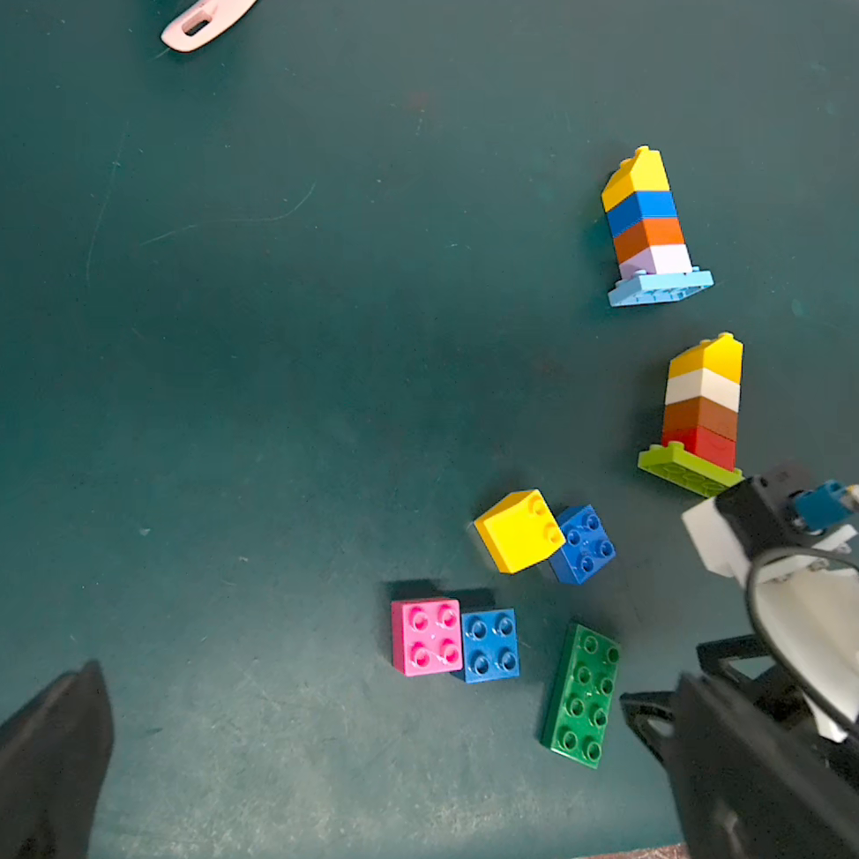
(1) If you guide a person sharing the camera's view toward the long green brick at x=581, y=695 by clock directions, with 12 straight ahead, is it closer to 3 o'clock or 9 o'clock? Return JSON.
Solution: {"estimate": "3 o'clock"}
(2) If you listed the objects in the order a Hebrew reader scans a line, which comes last, the pink brick at x=424, y=638 or the long green brick at x=581, y=695? Return JSON.
Solution: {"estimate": "the pink brick"}
(3) Cropping in from just one edge, from which edge, bottom or top, would the tipped yellow brick at x=515, y=531 survive longer than the long green brick at x=581, y=695? Return JSON.
Solution: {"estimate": "bottom"}
